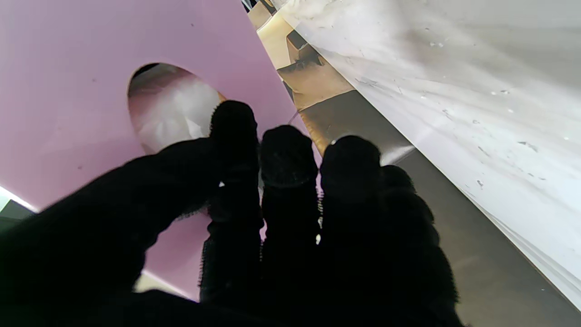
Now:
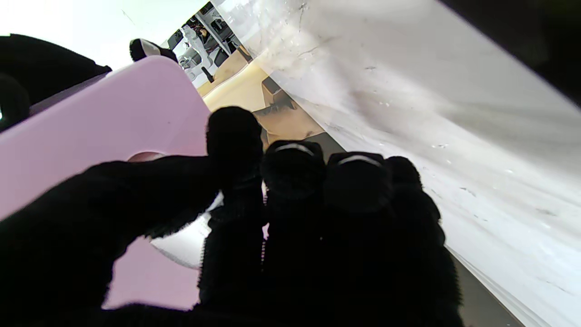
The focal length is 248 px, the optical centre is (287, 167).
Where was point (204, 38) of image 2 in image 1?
out of view
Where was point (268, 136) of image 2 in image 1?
[293, 96]
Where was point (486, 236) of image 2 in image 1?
[539, 197]
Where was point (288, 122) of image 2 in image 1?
[315, 80]
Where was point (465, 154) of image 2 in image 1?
[536, 99]
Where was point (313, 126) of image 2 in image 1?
[341, 83]
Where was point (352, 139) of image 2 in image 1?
[386, 95]
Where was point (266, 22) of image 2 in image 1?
out of view
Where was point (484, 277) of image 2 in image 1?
[524, 241]
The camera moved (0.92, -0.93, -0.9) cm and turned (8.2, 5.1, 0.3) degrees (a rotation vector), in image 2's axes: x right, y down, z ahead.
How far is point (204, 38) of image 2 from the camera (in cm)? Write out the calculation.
In image 1: out of view, so can't triangulate
Depth by eye ~ 323.6 cm
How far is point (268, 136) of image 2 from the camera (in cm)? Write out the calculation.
In image 1: (293, 96)
Lens distortion: small
Corrected for the turn = (293, 96) rotated by (-8.2, -5.1, -0.3) degrees = (271, 133)
Disparity in x = 271 - 268 = 3 px, too small to triangulate
Depth by eye ~ 71.7 cm
